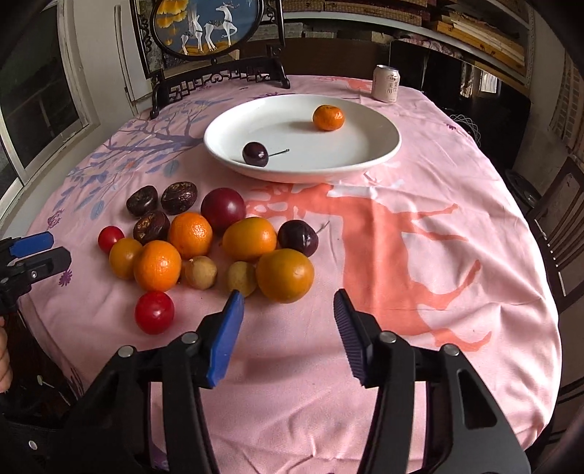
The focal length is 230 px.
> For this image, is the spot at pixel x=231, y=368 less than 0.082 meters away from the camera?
No.
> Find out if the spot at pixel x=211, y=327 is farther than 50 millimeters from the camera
Yes.
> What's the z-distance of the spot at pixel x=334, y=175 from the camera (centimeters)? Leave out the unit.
19.4
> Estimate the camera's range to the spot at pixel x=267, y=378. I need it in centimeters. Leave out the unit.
11.3
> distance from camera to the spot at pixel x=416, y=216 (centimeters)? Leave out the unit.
19.2
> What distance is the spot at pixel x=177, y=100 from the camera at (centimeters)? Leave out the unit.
51.3
